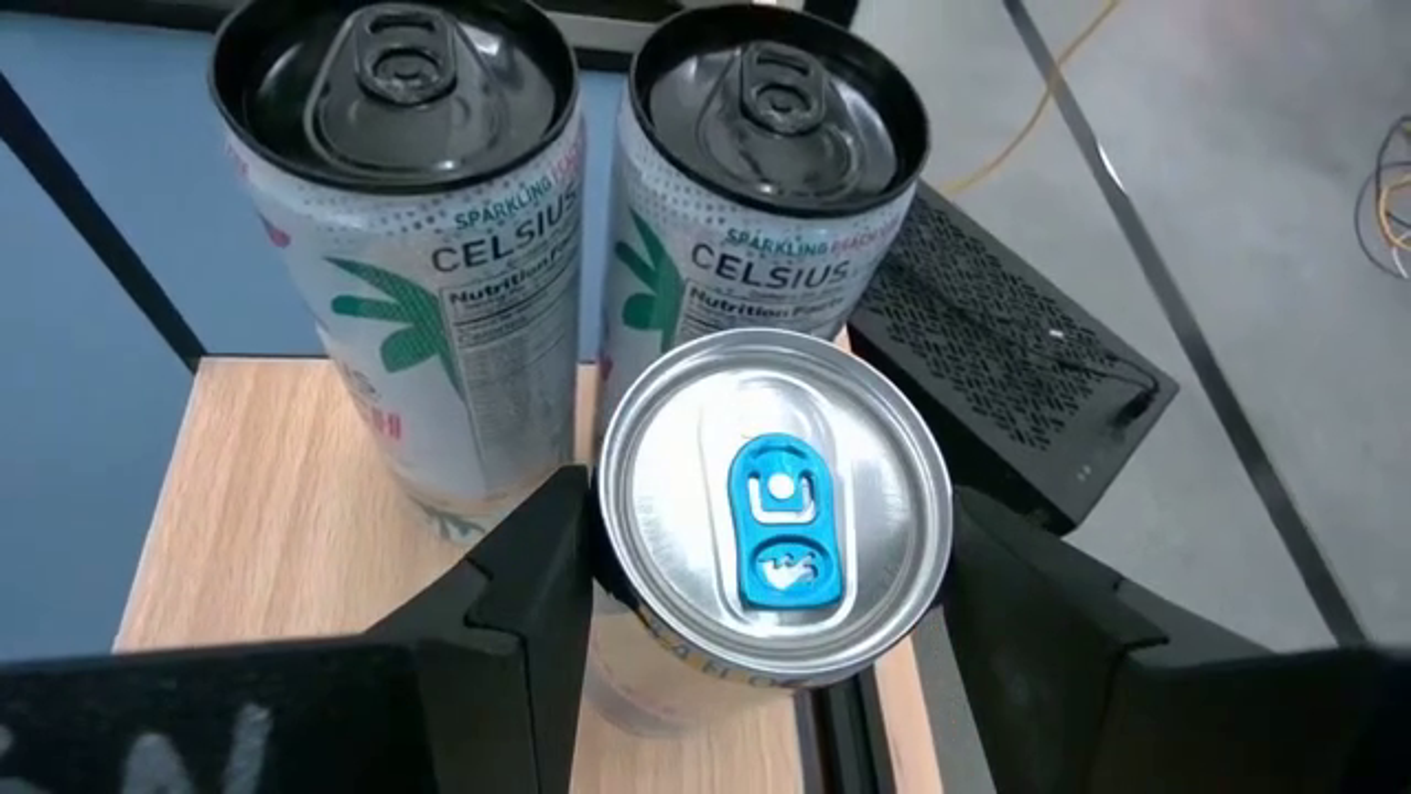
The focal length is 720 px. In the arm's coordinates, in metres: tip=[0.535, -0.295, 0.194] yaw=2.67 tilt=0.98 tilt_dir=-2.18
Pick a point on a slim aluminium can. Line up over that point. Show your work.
Slim aluminium can: at (772, 117)
Where the gripper would land: (781, 521)
Error right in the picture ≈ -0.007 m
Error up in the picture ≈ 0.060 m
Picture right, in the arm's axes = (cos(yaw), sin(yaw)) = (cos(2.67), sin(2.67)) = (-0.891, 0.454)
Picture up, in the arm's axes = (-sin(yaw), cos(yaw)) = (-0.454, -0.891)
Move = error right · picture right + error up · picture up = -0.007 · (-0.891, 0.454) + 0.060 · (-0.454, -0.891) = (-0.021, -0.057) m
Target = tip + move = (0.535, -0.295) + (-0.021, -0.057) = (0.514, -0.352) m
Distance to move = √((-0.021)² + (-0.057)²) = 0.061 m
Lined up already (within 0.02 m)? 0.061 ≥ 0.02, so no
